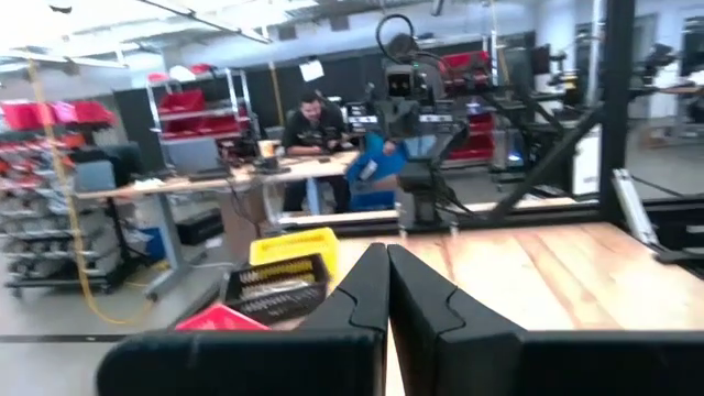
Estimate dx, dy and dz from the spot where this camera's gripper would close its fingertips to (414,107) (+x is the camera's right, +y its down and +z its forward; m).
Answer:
(0.083, -0.168, 0.454)

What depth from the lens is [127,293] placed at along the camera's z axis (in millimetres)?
2606

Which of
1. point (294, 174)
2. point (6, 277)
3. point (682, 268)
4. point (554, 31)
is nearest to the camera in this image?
point (682, 268)

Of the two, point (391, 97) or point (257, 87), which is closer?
point (391, 97)

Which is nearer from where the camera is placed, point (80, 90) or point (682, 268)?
point (682, 268)

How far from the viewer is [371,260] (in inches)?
3.67

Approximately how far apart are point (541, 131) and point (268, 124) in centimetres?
307.9

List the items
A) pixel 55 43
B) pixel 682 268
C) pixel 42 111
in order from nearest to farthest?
pixel 682 268 < pixel 42 111 < pixel 55 43

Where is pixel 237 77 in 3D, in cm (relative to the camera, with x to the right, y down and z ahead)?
(-146.7, -154.0, 441.1)

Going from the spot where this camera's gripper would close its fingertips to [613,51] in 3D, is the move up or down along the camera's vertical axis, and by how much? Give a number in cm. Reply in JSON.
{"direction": "up", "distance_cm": 28.4}

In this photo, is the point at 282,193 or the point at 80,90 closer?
the point at 282,193

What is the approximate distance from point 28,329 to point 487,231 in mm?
2921

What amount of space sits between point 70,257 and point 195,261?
0.85m

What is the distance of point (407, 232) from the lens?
30.59 inches

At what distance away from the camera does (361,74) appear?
4.30 meters

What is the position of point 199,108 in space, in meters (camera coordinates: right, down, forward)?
(-1.959, -1.173, 4.469)

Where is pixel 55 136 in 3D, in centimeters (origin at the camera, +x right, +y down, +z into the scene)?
(-204.0, -43.9, 239.9)

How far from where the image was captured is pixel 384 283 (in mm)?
80

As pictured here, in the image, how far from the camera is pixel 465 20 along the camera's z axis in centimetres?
415.6

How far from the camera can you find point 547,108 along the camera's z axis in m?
3.06

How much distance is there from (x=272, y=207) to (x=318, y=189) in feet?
1.64

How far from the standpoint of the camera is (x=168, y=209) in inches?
107.87

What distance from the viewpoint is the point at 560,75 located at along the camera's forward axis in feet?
10.18

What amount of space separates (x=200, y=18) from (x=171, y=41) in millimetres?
684

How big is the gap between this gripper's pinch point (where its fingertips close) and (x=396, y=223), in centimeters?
72.1

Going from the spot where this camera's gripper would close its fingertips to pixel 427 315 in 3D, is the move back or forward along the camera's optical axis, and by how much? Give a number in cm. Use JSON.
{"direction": "back", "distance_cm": 4.5}

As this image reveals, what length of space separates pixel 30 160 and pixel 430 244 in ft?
9.98
